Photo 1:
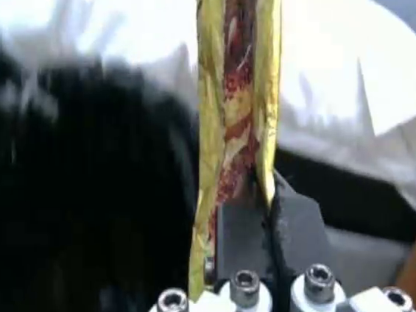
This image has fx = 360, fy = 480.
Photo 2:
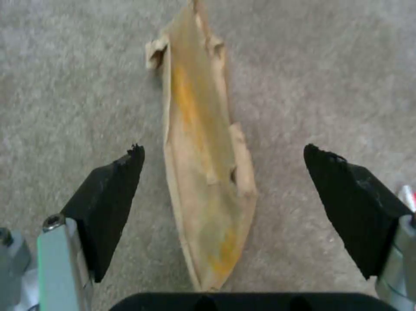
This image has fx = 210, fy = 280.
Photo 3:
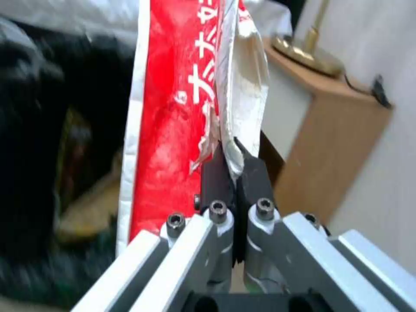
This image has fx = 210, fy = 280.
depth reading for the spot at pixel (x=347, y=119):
0.551 meters
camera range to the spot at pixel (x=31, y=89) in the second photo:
0.205 meters
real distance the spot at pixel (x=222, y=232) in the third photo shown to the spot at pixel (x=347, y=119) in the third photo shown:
0.591 meters
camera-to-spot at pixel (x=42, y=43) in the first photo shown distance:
0.627 meters
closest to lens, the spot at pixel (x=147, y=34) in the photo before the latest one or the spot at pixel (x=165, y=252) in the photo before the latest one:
the spot at pixel (x=165, y=252) in the photo before the latest one
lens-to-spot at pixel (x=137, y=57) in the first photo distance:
0.663 meters
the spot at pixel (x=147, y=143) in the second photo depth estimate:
0.213 meters
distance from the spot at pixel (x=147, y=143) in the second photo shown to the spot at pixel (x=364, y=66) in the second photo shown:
0.283 meters
